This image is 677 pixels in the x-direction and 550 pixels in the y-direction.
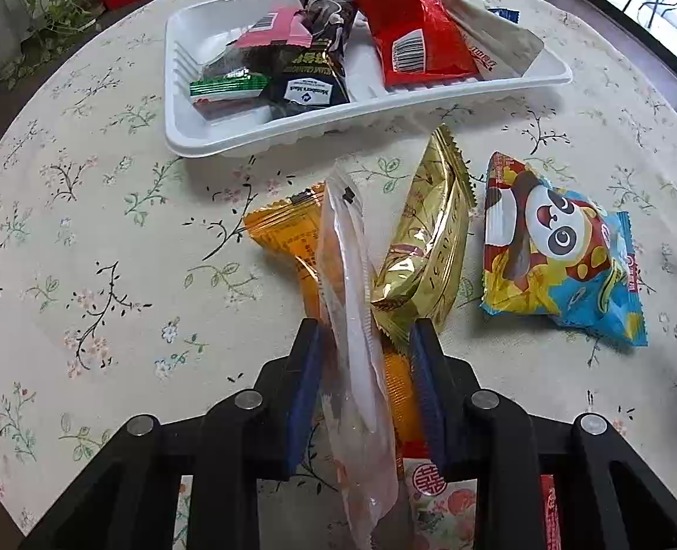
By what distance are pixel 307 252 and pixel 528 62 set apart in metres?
0.195

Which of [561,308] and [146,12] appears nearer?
[561,308]

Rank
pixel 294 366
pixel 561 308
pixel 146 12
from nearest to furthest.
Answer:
1. pixel 294 366
2. pixel 561 308
3. pixel 146 12

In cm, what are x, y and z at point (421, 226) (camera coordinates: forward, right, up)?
(12.2, 2.9, 1.6)

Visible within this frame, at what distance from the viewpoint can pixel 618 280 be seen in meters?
0.130

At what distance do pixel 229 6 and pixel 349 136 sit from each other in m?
0.182

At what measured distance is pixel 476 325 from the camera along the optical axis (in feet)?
0.493

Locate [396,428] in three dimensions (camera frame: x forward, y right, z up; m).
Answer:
(0.121, 0.020, -0.055)

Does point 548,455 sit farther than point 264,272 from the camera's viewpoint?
No

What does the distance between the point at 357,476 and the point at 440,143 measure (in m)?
0.133

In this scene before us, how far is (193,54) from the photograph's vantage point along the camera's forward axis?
0.231m

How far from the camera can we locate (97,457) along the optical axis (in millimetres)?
58

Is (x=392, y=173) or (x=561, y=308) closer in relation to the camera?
(x=561, y=308)

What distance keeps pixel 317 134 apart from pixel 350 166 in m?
0.027

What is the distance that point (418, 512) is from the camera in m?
0.106

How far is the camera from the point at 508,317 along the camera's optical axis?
0.495ft

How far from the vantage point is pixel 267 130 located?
0.157 m

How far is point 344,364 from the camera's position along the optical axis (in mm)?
102

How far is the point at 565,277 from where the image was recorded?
0.411 ft

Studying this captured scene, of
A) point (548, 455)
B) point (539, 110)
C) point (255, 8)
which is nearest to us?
point (548, 455)

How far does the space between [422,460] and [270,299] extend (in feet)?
0.300

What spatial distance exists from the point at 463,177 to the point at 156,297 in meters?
0.149

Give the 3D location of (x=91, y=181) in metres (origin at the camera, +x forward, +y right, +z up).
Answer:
(0.187, -0.159, 0.054)
